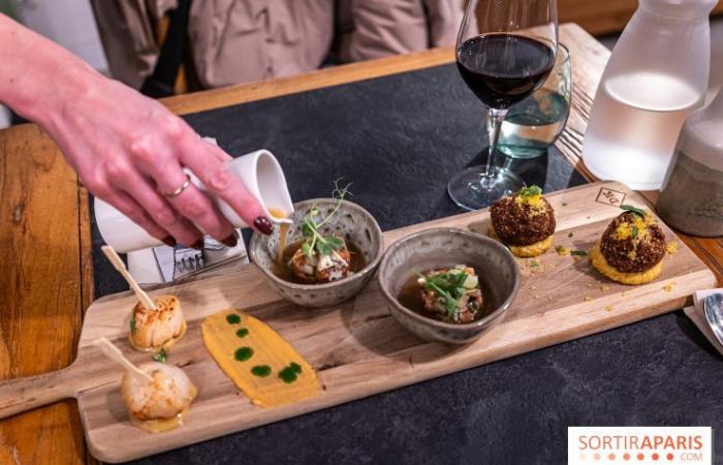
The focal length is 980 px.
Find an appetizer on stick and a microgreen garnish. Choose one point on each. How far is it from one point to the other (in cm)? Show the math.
Appetizer on stick: at (150, 314), depth ≈ 72.6 cm
Microgreen garnish: at (318, 222), depth ≈ 79.0 cm
Offset in the image plane ≈ 14.0 cm
Depth offset = 79.0 − 72.6 = 6.4 cm
Straight-line distance = √(offset in the image plane² + depth offset²) = √(14.0² + 6.4²) = 15.4 cm
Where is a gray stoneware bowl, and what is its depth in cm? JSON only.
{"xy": [444, 256], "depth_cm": 76.4}
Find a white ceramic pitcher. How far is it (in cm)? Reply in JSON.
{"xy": [241, 166], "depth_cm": 69.3}
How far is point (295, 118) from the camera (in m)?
0.995
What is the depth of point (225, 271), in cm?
78.9
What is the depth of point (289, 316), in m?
0.753
